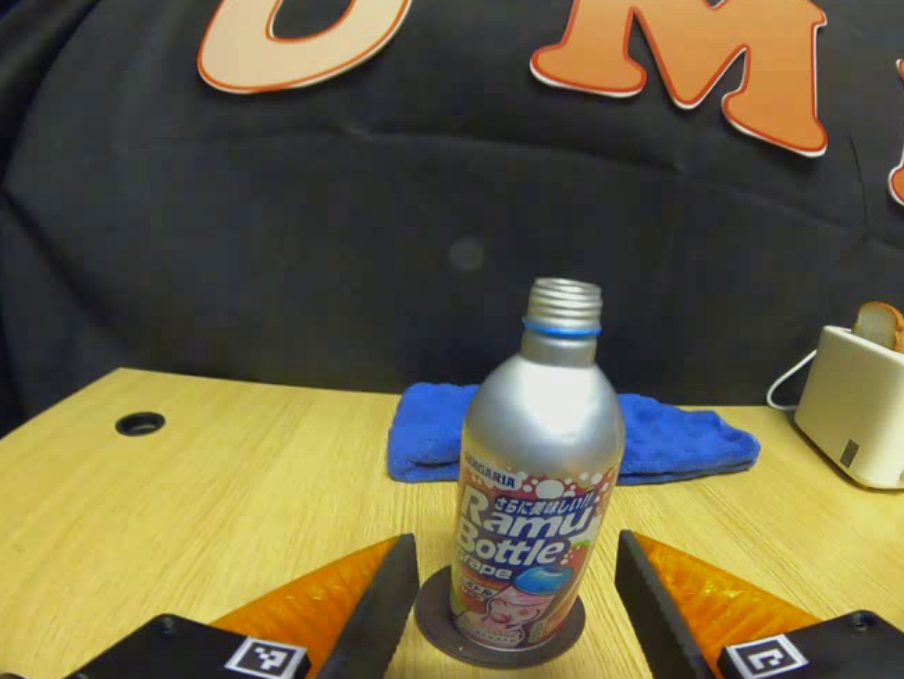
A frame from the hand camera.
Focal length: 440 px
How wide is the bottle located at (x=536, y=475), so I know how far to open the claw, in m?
I'd put it at 0.060 metres.
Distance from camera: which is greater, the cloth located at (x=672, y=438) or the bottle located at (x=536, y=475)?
the cloth
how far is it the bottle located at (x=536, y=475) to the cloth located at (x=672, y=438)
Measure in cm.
Around 29.5 centimetres.
